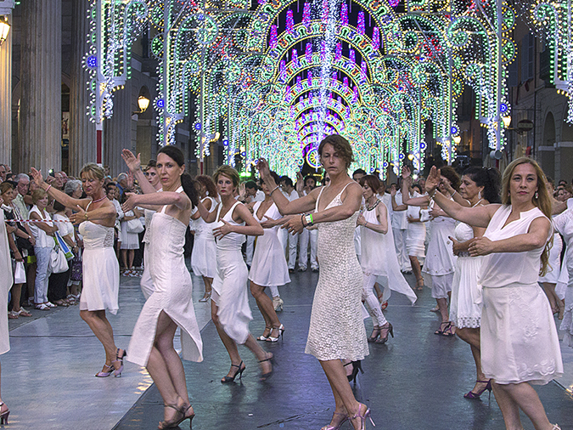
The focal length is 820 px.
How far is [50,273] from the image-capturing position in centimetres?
1320

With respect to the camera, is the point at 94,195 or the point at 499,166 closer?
the point at 94,195

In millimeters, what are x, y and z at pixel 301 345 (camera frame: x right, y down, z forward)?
(185, 1563, 9911)

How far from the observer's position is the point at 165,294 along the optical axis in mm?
6297

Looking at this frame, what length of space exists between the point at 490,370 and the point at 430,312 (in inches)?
293

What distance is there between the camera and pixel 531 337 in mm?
5193

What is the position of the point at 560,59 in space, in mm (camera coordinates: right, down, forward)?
(5968, -3372, 17616)

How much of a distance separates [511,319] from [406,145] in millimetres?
57454

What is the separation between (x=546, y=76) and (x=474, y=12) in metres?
7.49

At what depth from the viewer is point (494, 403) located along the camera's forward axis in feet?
23.6

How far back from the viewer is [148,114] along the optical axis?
128ft

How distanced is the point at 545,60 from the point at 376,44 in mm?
10847

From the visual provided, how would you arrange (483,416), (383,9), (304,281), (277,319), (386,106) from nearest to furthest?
(483,416) < (277,319) < (304,281) < (383,9) < (386,106)

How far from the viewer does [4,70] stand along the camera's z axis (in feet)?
62.2

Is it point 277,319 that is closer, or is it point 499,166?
point 277,319

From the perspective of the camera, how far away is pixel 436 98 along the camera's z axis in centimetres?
4104

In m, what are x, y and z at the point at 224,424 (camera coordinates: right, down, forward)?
(-0.48, 1.63, 6.46)

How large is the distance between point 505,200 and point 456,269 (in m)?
2.52

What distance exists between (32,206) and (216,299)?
18.7 ft

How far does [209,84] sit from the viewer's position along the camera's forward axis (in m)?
35.8

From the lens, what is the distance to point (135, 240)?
1855 centimetres

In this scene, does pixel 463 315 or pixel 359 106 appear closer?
pixel 463 315

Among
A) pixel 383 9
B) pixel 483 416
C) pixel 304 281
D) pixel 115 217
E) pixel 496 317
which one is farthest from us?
pixel 383 9
